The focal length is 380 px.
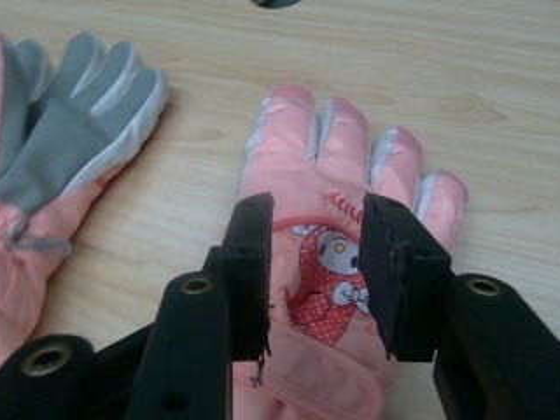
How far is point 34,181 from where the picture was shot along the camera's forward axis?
19.0 cm

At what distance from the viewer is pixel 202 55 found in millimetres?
291

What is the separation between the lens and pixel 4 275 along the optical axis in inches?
6.49

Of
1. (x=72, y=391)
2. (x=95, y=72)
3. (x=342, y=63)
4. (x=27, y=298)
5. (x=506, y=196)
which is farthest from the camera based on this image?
(x=342, y=63)

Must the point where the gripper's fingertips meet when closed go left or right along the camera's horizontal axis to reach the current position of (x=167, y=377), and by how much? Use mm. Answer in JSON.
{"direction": "left", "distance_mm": 23}

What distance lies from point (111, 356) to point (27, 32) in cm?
38.0

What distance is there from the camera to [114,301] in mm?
191

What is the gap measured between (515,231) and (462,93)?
3.96 inches

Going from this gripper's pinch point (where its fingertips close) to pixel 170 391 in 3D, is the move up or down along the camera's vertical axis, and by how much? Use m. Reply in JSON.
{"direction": "down", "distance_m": 0.016}

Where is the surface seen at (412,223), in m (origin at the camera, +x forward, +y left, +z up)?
(0.086, -0.030, -0.003)

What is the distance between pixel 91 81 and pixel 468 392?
0.259 meters

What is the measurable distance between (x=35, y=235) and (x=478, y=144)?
24.2cm

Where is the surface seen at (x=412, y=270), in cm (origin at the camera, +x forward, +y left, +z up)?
(7.3, -2.5, -1.2)

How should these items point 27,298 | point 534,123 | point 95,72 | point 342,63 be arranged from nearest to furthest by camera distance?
point 27,298 → point 534,123 → point 95,72 → point 342,63

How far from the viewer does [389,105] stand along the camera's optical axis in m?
0.244

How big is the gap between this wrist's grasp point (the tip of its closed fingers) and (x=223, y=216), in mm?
107

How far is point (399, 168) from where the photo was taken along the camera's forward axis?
18.0 centimetres

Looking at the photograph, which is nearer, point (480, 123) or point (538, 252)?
point (538, 252)

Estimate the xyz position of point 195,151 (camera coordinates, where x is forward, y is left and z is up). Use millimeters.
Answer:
(239, 53, 37)

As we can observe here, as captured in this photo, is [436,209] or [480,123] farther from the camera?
[480,123]

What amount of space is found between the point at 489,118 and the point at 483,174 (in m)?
0.044

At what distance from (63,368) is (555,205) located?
0.745ft

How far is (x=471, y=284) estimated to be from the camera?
0.232ft

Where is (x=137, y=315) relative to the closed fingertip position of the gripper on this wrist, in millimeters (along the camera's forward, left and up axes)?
(74, 79, -46)

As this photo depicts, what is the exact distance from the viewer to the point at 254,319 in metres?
0.077

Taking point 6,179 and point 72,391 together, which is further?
point 6,179

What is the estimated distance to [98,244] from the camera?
0.210 m
